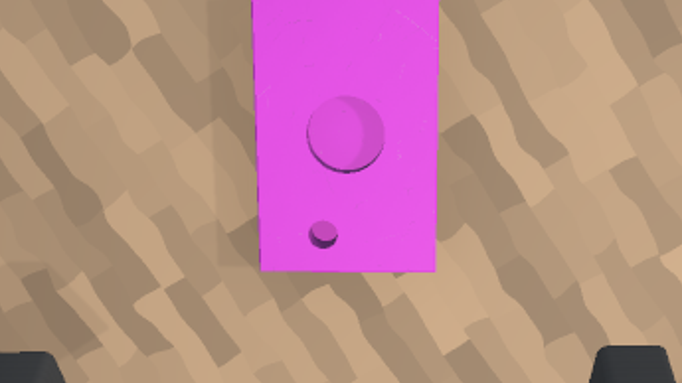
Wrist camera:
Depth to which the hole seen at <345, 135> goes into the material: 5mm
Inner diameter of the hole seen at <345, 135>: 22mm
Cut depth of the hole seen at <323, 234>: 8mm
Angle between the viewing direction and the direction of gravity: 13°
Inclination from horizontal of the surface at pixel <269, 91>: 0°
